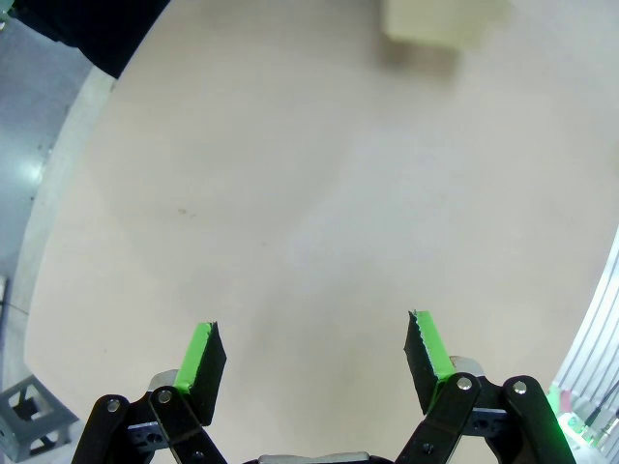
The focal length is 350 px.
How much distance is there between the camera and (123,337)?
0.351 metres

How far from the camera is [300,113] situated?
0.332m

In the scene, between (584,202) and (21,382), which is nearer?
(584,202)

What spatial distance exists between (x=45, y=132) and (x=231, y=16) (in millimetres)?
1620

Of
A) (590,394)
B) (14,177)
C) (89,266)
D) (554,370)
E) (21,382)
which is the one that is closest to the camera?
(554,370)

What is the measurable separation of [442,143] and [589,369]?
45.9cm

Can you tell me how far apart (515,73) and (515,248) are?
19.0 centimetres

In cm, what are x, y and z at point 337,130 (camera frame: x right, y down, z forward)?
(2.7, -10.3, 32.7)

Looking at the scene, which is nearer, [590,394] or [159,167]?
[159,167]

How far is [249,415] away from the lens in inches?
13.02

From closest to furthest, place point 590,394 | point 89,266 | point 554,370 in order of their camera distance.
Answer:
1. point 554,370
2. point 89,266
3. point 590,394

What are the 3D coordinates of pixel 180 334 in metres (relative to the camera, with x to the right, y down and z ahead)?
(-0.135, 0.103, 0.342)

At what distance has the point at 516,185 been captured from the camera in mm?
304

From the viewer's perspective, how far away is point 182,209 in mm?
345

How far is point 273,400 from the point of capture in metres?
0.328

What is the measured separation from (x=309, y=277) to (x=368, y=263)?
5.7 centimetres

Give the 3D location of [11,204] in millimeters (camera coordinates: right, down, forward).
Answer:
(-1594, -175, 1379)

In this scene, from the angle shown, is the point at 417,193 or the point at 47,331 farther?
the point at 47,331

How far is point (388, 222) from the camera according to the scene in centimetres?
32.0

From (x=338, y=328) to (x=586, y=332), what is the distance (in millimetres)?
426

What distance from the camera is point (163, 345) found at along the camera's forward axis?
0.344m

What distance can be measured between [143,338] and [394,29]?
433mm

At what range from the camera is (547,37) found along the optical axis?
11.76 inches
